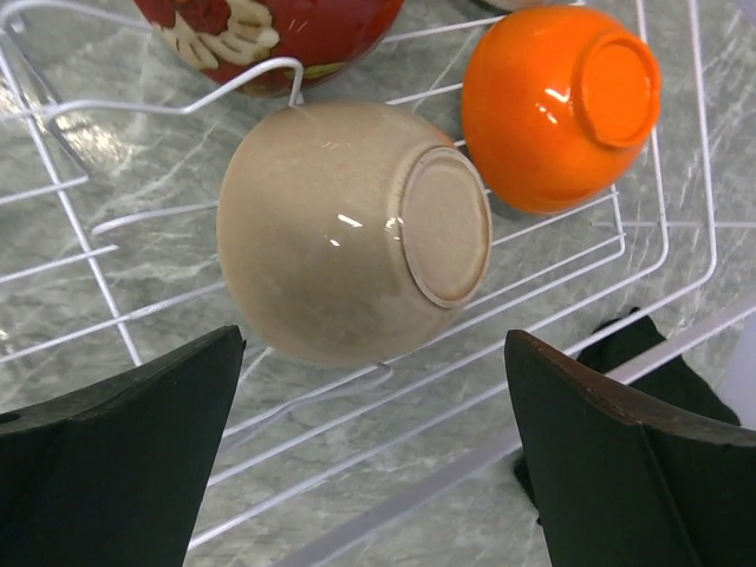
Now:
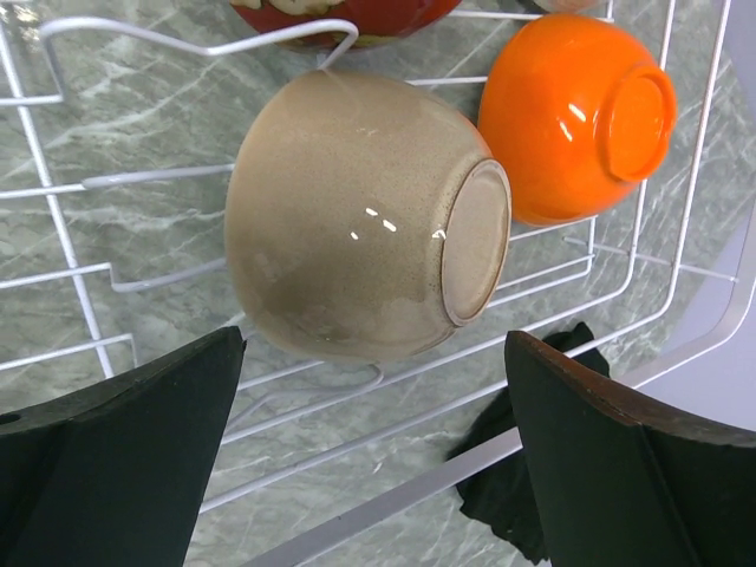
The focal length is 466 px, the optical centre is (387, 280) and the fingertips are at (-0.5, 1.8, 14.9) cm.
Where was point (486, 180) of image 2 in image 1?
[445, 167]
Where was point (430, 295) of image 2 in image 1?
[403, 280]
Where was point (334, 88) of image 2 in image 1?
[297, 117]
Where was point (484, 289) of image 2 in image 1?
[474, 272]
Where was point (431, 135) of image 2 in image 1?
[378, 135]
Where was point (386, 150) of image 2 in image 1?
[336, 156]
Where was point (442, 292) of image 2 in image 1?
[412, 274]
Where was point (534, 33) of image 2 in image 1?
[500, 33]
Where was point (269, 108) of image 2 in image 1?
[242, 146]
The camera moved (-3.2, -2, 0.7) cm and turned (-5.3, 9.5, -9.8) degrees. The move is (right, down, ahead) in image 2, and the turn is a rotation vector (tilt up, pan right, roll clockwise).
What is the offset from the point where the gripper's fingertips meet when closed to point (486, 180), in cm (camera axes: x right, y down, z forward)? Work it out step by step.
Same point in image 1: (445, 167)
Lens distortion: small
Without the rotation = (445, 167) rotated by (5.3, -9.5, 9.8) degrees = (391, 127)
Shift in x = 391 − 486 = -95 px
Pixels from centre = 391 − 387 = 4 px
Depth = (focal length × move right − pixels from centre × move ahead) / shift = (466 × (-3.2) − 4 × 0.7) / (-95) = (-1491.2 − 2.8) / (-95) = -1494 / (-95) = 15.7 cm
Right of the camera = (x − centre x) × depth / focal length = (486 − 387) × 15.7 / 466 = 3.3 cm
Down from the camera = (y − centre y) × depth / focal length = (180 − 280) × 15.7 / 466 = -3.4 cm
From the fingertips = (right, down, depth) − fingertips = (3.3, -3.4, 15.7) − (-0.5, 1.8, 14.9) = (3.8, -5.2, 0.8) cm
Between the fingers? no
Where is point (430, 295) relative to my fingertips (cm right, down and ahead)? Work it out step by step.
Same point in image 1: (403, 280)
Lens distortion: small
Without the rotation = (403, 280) rotated by (5.3, -9.5, 9.8) degrees = (329, 233)
Shift in x = 329 − 430 = -101 px
Pixels from centre = 329 − 387 = -58 px
Depth = (focal length × move right − pixels from centre × move ahead) / shift = (466 × (-3.2) − (-58) × 0.7) / (-101) = (-1491.2 − (-40.6)) / (-101) = -1450.6 / (-101) = 14.4 cm
Right of the camera = (x − centre x) × depth / focal length = (430 − 387) × 14.4 / 466 = 1.3 cm
Down from the camera = (y − centre y) × depth / focal length = (295 − 280) × 14.4 / 466 = 0.5 cm
From the fingertips = (right, down, depth) − fingertips = (1.3, 0.5, 14.4) − (-0.5, 1.8, 14.9) = (1.8, -1.3, -0.5) cm
Between the fingers? maybe
